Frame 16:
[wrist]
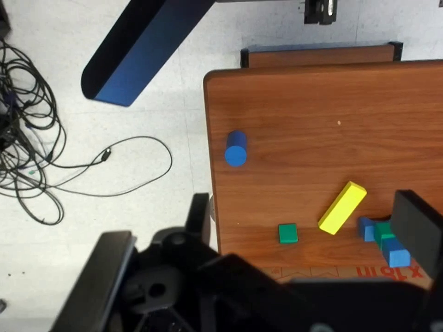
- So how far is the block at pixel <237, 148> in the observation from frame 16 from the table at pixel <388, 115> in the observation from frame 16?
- about 0.229 m
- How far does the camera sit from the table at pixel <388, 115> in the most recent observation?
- about 0.470 m
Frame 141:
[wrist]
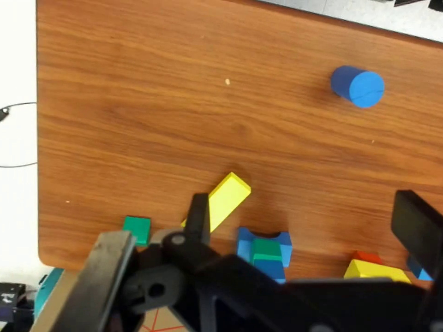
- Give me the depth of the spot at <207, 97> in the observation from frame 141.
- about 0.351 m
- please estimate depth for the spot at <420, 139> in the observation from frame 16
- about 0.481 m
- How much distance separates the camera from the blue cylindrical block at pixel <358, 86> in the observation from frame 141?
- about 0.282 m
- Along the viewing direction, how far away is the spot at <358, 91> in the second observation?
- about 0.284 m
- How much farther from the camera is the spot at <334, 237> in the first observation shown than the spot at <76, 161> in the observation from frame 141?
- 0.177 m
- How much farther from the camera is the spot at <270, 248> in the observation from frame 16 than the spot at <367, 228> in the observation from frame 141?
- 0.194 m
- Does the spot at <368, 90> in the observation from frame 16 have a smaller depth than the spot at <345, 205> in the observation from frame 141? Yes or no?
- no
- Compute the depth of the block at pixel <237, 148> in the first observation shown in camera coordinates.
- about 0.432 m
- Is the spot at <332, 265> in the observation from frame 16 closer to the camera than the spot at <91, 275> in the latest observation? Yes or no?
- no
